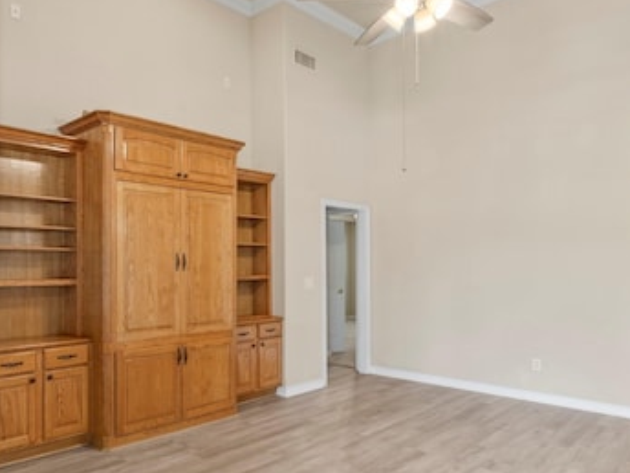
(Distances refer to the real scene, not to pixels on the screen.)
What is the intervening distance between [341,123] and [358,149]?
43 centimetres

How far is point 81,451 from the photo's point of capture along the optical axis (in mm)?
3638

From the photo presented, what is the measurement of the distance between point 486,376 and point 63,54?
17.2 ft

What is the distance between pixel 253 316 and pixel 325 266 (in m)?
1.06

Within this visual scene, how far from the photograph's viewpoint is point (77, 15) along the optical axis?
14.2 feet

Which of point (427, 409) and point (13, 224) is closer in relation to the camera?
point (13, 224)

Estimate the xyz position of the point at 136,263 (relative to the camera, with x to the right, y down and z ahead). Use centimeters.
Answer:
(-146, 22, 396)

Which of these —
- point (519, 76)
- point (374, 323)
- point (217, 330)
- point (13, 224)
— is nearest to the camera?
point (13, 224)

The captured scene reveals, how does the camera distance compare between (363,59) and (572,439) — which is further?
(363,59)

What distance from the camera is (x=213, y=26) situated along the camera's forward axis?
18.1 ft

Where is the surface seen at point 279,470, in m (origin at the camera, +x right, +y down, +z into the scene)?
(-0.26, 1.63, 3.40)

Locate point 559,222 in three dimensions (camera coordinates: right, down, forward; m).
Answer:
(2.38, -0.12, 5.22)

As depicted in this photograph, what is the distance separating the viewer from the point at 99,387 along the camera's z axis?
12.2ft

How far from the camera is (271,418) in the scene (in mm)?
4573

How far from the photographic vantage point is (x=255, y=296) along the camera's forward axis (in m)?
5.70

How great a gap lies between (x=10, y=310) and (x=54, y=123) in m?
1.58

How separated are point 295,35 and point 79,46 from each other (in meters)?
2.35

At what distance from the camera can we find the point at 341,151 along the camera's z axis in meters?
6.27

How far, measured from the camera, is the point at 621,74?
4947 millimetres

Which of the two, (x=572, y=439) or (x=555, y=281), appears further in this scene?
(x=555, y=281)

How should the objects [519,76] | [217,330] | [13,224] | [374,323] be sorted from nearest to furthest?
[13,224], [217,330], [519,76], [374,323]

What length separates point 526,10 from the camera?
18.1ft

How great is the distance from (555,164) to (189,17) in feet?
13.1
